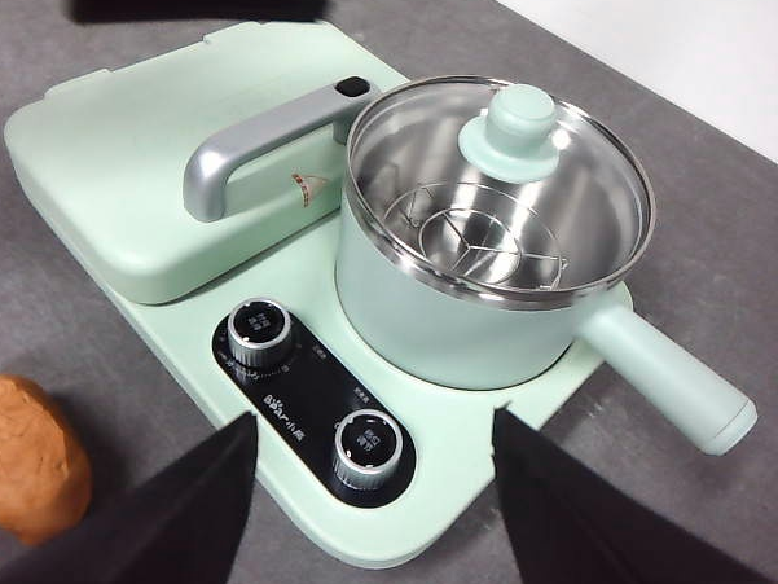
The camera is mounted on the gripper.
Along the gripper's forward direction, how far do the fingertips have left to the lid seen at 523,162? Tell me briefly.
Approx. 17.3cm.
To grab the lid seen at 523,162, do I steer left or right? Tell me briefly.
Going by the photo, right.
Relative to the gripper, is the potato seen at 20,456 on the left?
yep
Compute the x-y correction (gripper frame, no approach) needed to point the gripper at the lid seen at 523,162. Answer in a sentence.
The gripper should go 7.0cm right and 2.9cm up.
